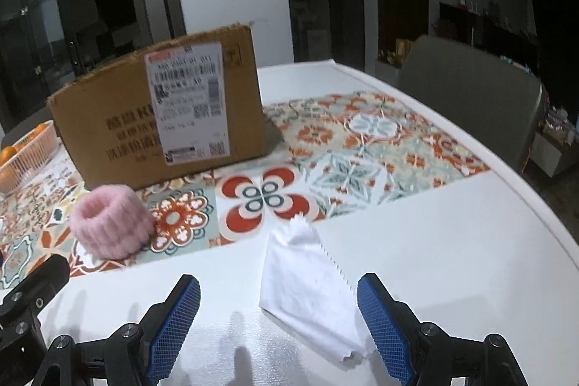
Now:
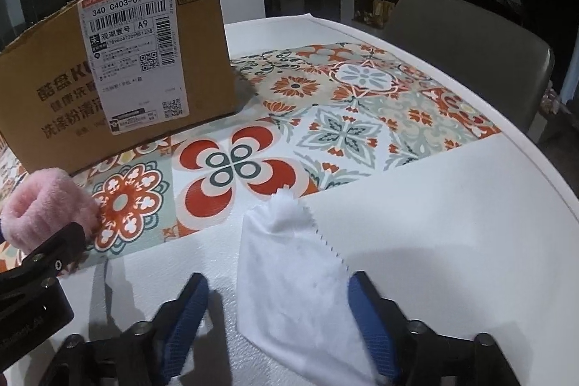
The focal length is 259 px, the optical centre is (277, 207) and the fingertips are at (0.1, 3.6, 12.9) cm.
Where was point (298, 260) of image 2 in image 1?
[306, 264]
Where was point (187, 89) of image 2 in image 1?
[229, 135]
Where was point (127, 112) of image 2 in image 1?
[180, 148]
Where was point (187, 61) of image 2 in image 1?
[230, 114]
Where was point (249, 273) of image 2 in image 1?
[271, 270]
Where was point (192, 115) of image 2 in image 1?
[231, 155]
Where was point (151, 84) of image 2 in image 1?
[201, 129]
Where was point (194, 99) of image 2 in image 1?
[234, 144]
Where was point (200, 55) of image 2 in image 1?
[240, 109]
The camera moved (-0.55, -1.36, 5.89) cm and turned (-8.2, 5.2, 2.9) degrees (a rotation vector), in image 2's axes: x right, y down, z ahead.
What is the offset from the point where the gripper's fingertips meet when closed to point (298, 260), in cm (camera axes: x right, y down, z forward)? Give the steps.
In image 1: (306, 264)
Lens distortion: small
Without the rotation = (306, 264) rotated by (8.2, -5.2, -2.9) degrees = (284, 225)
Parallax in y = 225 - 260 = -35 px
Pixels from centre = 225 - 207 = 18 px
Depth = (focal length * move down - pixels from centre * move ahead) / parallax = (259 * (-1.36) - 18 * 5.89) / (-35) = (-352.24 - 106.02) / (-35) = -458.26 / (-35) = 13.1 cm
Right of the camera = (x - centre x) * depth / focal length = (298 - 277) * 13.1 / 259 = 1.1 cm
Down from the camera = (y - centre y) * depth / focal length = (260 - 207) * 13.1 / 259 = 2.7 cm
From the fingertips = (right, down, depth) - fingertips = (1.1, 2.7, 13.1) - (0.1, 3.6, 12.9) = (1.0, -0.9, 0.2) cm
Between the fingers? yes
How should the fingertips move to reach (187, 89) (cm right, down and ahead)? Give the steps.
In image 1: (229, 135)
Lens distortion: too large to triangulate
Estimated depth ≈ 18.8 cm
Right of the camera ≈ -7.4 cm
Down from the camera ≈ -9.7 cm
From the fingertips = (right, down, depth) - fingertips = (-7.4, -9.7, 18.8) - (0.1, 3.6, 12.9) = (-7.5, -13.3, 5.9) cm
Between the fingers? no
